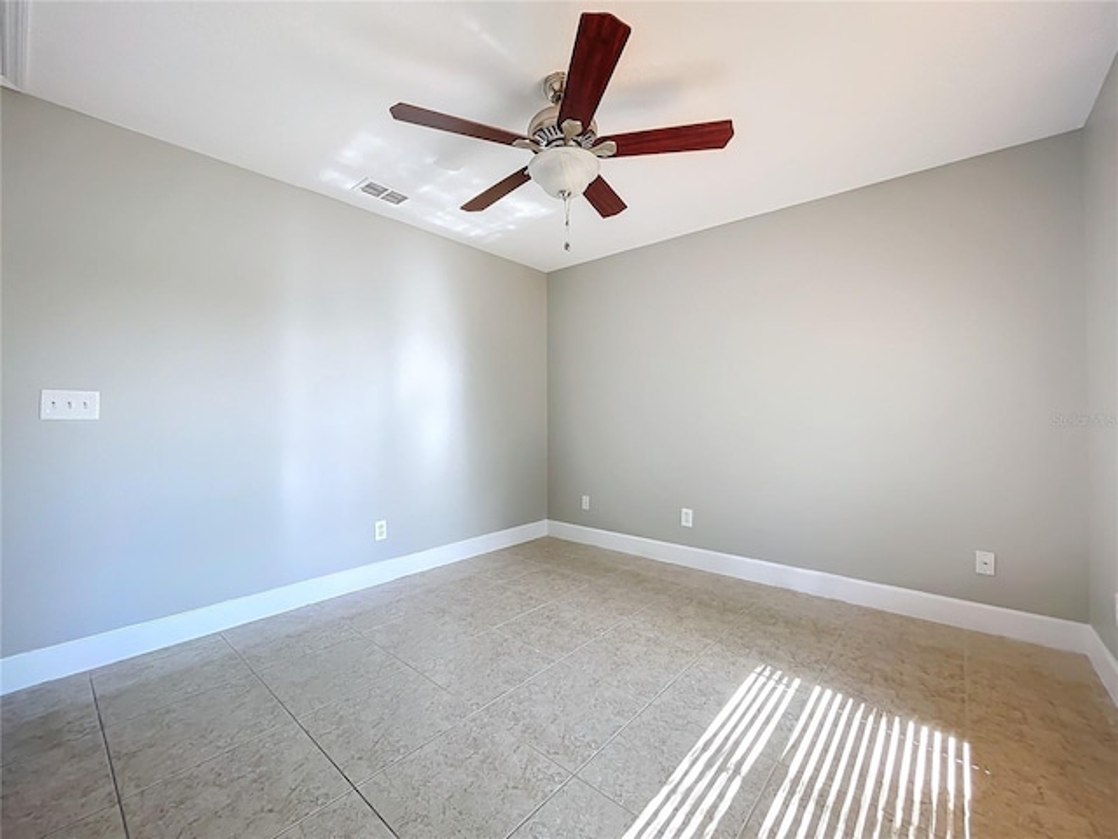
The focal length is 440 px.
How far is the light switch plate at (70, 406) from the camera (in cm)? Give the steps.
Edge pixels: (40, 404), (100, 404)
Real span ≈ 26.9 cm
Apparent span = 100 − 40 = 60 px
Distance = focal length × real span / apparent span = 440 × 26.9 / 60 = 197.3 cm
